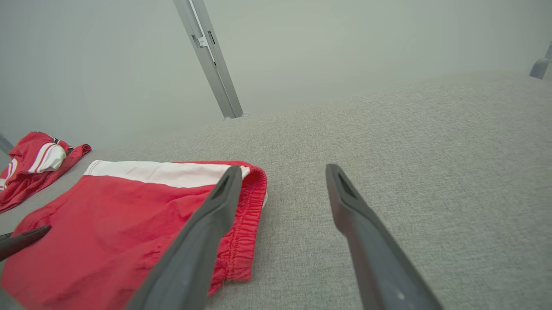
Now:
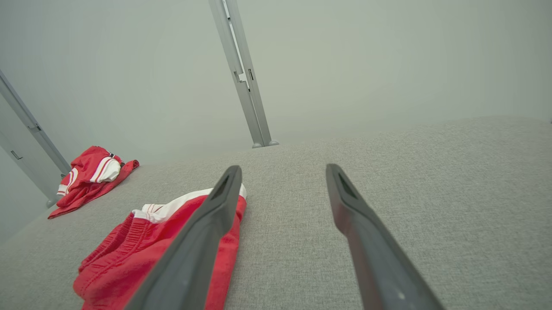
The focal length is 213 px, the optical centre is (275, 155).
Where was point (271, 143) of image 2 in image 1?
[242, 115]
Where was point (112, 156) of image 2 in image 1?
[56, 141]
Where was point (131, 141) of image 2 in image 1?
[88, 124]
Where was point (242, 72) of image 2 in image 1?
[202, 35]
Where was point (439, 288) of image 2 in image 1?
[416, 269]
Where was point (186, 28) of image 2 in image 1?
out of view
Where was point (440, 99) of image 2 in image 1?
[418, 58]
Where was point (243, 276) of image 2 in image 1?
hidden
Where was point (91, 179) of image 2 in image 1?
[30, 169]
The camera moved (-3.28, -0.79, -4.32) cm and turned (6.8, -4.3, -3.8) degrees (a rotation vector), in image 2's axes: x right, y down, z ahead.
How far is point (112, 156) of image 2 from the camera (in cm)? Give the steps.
Match in image 1: (56, 141)
Lens distortion: too large to triangulate
Estimated depth ≈ 52.7 cm
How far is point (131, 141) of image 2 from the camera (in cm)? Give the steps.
Match in image 1: (88, 124)
Lens distortion: too large to triangulate
Estimated depth ≈ 89.0 cm
